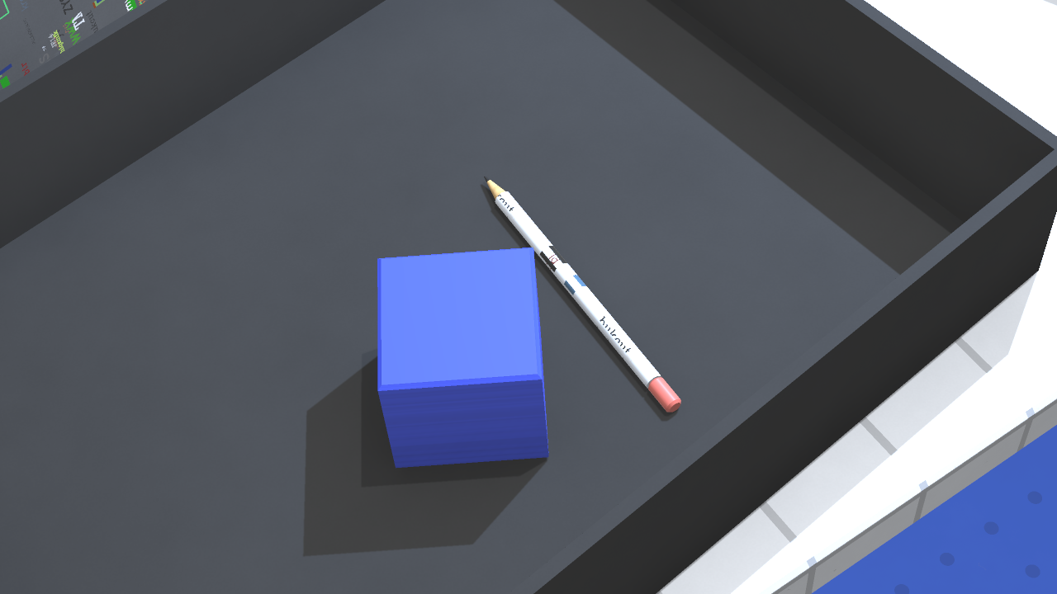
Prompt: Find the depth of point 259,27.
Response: 765 millimeters.

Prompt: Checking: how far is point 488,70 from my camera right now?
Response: 784 millimeters.

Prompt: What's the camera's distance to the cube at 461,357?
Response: 630 millimeters.

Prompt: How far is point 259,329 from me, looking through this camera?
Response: 711 millimeters.

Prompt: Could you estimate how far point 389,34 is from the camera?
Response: 799 millimeters.

